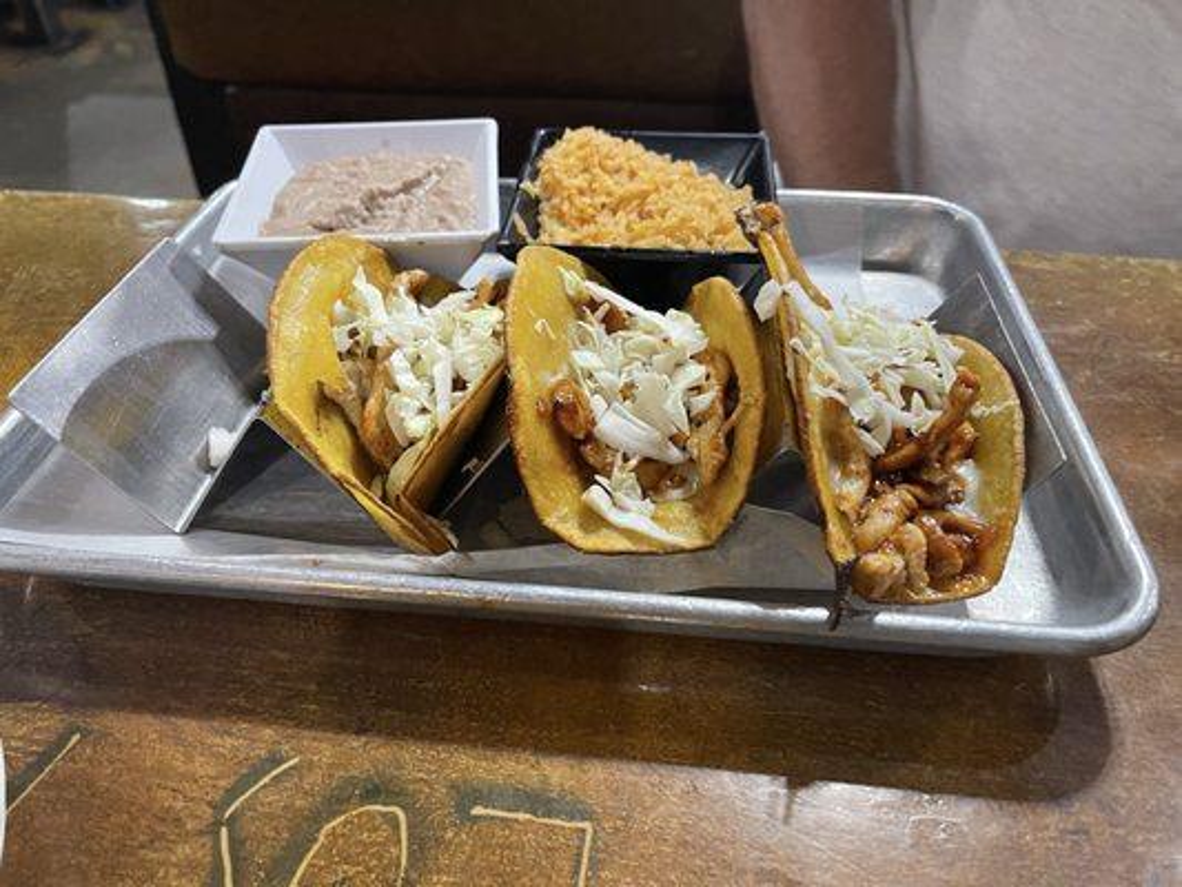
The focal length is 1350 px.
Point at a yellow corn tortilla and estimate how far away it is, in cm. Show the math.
Pixel: (327, 420)
Opposite edges: (293, 260), (433, 553)
Span in the image = √((433 − 293)² + (553 − 260)²) = 325 px
True span ≈ 11.9 cm
Depth = focal length × true span / span in the image = 1350 × 11.9 / 325 = 49.4 cm
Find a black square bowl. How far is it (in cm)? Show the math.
Pixel: (659, 262)
Opposite edges: (497, 247), (775, 194)
Span in the image = √((775 − 497)² + (247 − 194)²) = 283 px
True span ≈ 12.1 cm
Depth = focal length × true span / span in the image = 1350 × 12.1 / 283 = 57.7 cm
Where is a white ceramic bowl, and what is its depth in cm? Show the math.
Pixel: (358, 140)
Opposite edges: (231, 198), (495, 180)
Span in the image = √((495 − 231)² + (198 − 180)²) = 265 px
True span ≈ 12.4 cm
Depth = focal length × true span / span in the image = 1350 × 12.4 / 265 = 63.2 cm
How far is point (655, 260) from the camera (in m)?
0.562
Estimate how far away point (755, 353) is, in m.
0.493
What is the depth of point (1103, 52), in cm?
63.2
